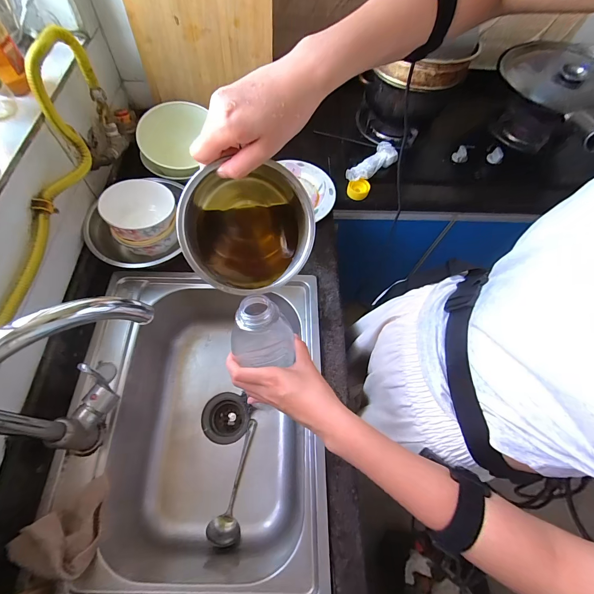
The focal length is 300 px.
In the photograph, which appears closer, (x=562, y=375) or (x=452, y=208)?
(x=562, y=375)

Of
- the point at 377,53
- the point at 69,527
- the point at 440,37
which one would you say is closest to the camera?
the point at 377,53

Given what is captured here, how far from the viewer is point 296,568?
44.8 centimetres

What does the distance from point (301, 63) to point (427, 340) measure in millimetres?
331

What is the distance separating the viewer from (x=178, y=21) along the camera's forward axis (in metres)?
0.62

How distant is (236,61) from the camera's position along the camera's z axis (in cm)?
69.7

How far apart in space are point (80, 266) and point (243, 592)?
2.018 feet

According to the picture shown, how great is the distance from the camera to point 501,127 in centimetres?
94.2

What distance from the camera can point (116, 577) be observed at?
426 millimetres

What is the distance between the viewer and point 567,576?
243mm

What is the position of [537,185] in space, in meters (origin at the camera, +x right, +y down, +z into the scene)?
(0.654, -0.308, 0.874)

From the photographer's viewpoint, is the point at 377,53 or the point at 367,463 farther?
the point at 367,463

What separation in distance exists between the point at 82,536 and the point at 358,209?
85.5 cm

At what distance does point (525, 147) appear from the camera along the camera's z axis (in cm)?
91.8

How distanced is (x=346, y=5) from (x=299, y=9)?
0.14m

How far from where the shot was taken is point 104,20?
63.1 cm

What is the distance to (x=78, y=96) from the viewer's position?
0.59 metres

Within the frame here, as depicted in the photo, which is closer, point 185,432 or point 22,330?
point 22,330

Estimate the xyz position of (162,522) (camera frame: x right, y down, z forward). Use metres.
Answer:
(-0.259, 0.428, 0.569)

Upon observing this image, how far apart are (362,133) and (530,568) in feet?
3.11

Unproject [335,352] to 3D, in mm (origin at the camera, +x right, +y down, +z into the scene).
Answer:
(71, 106, 591)

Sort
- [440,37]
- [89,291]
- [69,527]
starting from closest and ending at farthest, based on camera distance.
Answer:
[440,37], [69,527], [89,291]

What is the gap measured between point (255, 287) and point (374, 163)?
0.63m
